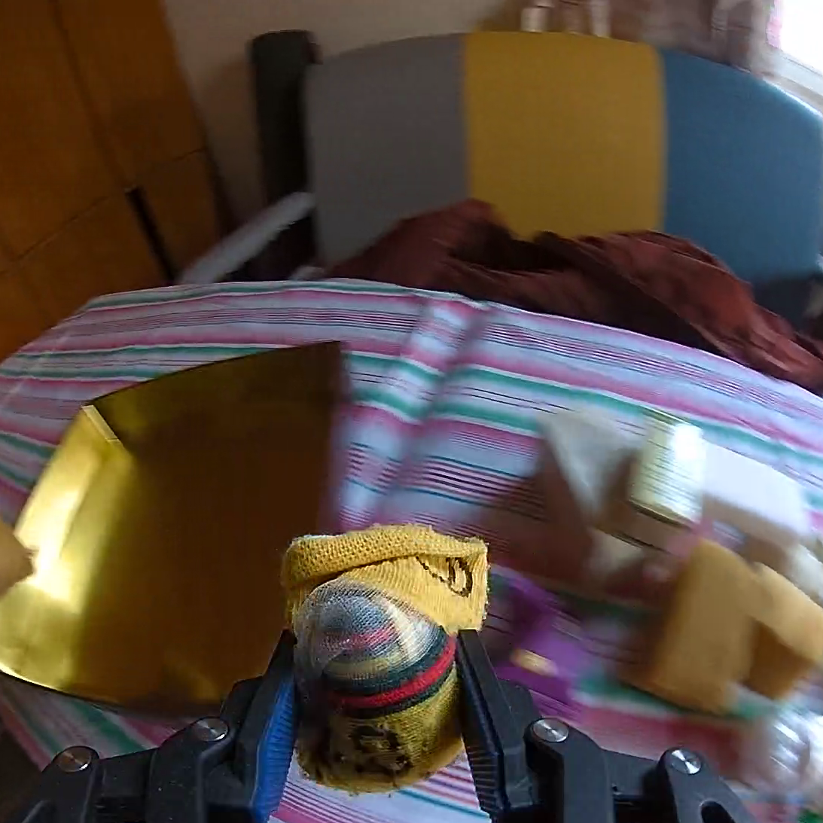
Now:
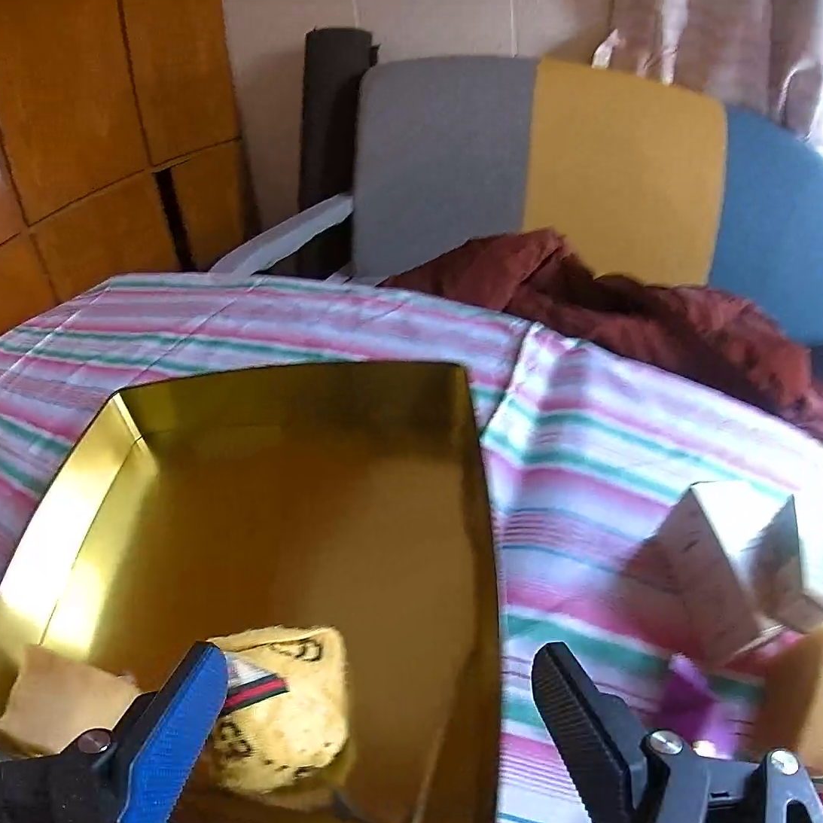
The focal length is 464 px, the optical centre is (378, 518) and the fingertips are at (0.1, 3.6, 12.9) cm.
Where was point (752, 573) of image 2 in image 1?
[602, 496]
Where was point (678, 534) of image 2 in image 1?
[544, 467]
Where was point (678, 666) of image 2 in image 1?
[519, 585]
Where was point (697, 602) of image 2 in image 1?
[563, 529]
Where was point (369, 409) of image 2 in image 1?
[285, 391]
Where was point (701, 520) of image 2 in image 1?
[553, 451]
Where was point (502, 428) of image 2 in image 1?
[399, 390]
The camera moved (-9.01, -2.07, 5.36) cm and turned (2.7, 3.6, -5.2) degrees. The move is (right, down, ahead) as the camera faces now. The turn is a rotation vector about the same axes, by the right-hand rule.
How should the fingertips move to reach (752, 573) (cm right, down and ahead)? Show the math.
Same point in image 1: (602, 496)
Lens distortion: too large to triangulate
Depth ≈ 18.6 cm
Right of the camera ≈ 19.9 cm
Down from the camera ≈ 2.9 cm
From the fingertips = (right, down, depth) - fingertips = (19.9, 2.9, 18.6) - (0.1, 3.6, 12.9) = (19.8, -0.7, 5.7) cm
Is that point where the fingertips would close? no
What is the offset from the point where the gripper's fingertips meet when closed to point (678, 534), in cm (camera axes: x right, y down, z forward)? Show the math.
Same point in image 1: (544, 467)
Lens distortion: too large to triangulate
Depth ≈ 23.7 cm
Right of the camera ≈ 18.1 cm
Down from the camera ≈ 1.0 cm
From the fingertips = (right, down, depth) - fingertips = (18.1, 1.0, 23.7) - (0.1, 3.6, 12.9) = (18.0, -2.6, 10.8) cm
Is that point where the fingertips would close? no
